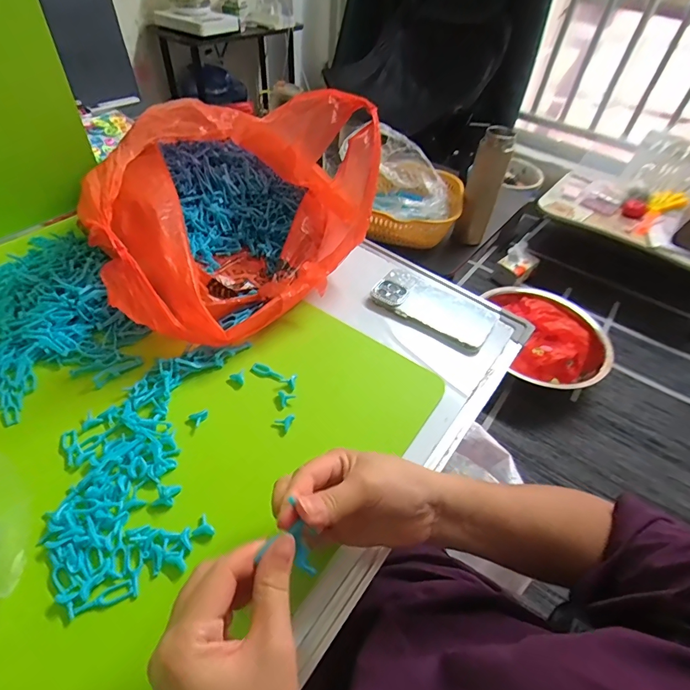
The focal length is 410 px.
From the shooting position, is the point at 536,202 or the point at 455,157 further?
the point at 536,202

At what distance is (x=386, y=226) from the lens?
74.9 centimetres

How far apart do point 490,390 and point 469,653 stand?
24.9cm

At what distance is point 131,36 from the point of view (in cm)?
130.6

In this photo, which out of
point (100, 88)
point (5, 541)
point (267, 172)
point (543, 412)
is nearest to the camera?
point (5, 541)

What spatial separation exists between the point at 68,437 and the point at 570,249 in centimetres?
157.2

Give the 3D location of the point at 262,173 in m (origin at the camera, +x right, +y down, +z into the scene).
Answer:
(-0.124, -0.259, 0.618)

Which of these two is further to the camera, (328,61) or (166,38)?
(328,61)

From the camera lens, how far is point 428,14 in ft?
4.486

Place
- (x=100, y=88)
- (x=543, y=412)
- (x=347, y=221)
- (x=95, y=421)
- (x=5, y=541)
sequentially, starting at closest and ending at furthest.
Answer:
(x=5, y=541) < (x=95, y=421) < (x=347, y=221) < (x=543, y=412) < (x=100, y=88)

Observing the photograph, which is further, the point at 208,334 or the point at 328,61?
the point at 328,61

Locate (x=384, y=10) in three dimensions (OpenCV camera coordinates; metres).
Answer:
(0.139, -1.180, 1.443)

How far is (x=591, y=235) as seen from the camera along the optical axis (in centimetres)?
128.5

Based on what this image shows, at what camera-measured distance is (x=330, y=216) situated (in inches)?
23.58

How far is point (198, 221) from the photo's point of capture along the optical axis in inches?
22.64

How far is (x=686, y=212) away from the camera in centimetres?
132.7

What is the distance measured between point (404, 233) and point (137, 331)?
488 mm

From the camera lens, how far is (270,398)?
43.9 centimetres

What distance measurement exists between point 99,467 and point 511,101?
6.014ft

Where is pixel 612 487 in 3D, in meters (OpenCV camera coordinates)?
(0.585, 0.312, 0.895)

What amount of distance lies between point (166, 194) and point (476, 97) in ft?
4.578

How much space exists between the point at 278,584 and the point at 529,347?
0.952 metres

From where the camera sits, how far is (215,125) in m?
0.529
